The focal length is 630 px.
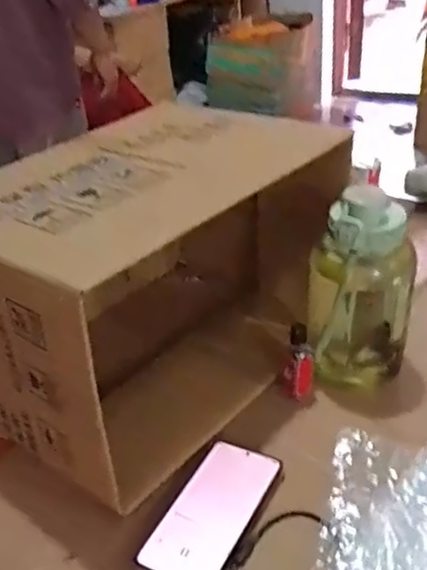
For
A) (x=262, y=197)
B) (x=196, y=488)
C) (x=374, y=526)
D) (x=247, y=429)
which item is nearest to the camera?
(x=374, y=526)

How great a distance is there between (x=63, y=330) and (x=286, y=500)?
27.1 cm

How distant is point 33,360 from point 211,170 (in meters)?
0.27

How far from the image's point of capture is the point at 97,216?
1.923ft

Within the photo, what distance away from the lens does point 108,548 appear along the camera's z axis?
0.56 metres

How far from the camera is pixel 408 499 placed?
55.4cm

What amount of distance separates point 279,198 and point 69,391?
400 millimetres

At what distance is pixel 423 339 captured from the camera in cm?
82.2

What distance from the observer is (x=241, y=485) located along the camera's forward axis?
0.59 meters

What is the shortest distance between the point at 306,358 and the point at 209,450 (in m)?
0.15

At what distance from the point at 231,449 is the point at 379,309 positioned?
0.791 feet

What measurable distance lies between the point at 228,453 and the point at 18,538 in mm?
218

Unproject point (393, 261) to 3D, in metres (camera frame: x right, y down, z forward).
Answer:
(0.186, -0.023, 0.671)

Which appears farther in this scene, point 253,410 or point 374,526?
point 253,410

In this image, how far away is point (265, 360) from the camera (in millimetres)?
742

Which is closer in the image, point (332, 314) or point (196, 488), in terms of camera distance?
point (196, 488)

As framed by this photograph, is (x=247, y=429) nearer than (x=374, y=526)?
No

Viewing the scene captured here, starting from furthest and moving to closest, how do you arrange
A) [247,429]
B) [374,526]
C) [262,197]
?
[262,197], [247,429], [374,526]

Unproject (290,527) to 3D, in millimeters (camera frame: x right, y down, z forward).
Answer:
(71, 225, 574)

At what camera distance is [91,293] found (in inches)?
18.93

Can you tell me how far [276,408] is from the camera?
27.48 inches

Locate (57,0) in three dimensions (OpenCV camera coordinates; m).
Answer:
(-0.413, -0.747, 1.706)

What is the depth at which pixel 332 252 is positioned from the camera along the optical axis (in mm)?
676
